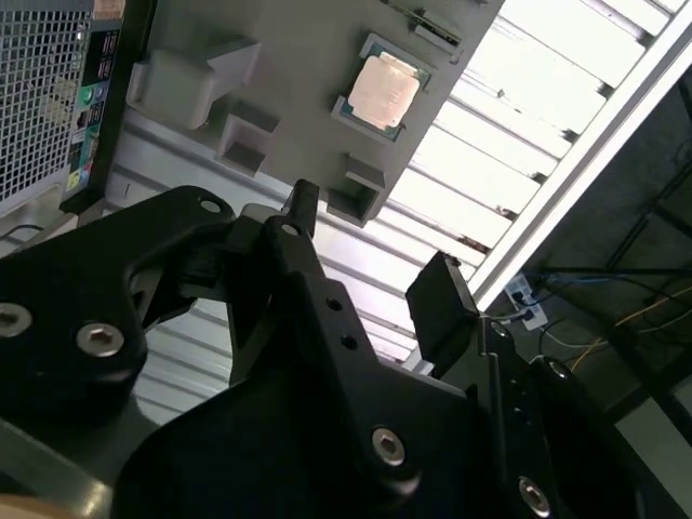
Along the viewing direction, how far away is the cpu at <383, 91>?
30.9 centimetres
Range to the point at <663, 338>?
146.6 centimetres
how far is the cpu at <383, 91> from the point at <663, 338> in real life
163.2 centimetres
